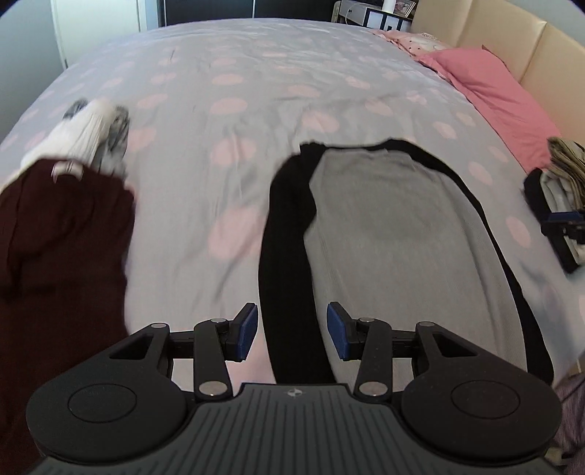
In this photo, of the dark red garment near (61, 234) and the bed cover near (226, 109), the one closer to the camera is the dark red garment.
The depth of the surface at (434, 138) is 50.4 centimetres.
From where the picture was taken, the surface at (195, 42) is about 73.5 centimetres away.
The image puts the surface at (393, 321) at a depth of 26.9 centimetres.
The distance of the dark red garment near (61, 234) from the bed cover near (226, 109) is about 35.9 centimetres.
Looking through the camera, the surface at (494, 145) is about 57.0 centimetres away.
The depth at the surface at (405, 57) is 90.3 centimetres.
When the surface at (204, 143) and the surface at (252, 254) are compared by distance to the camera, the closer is the surface at (252, 254).
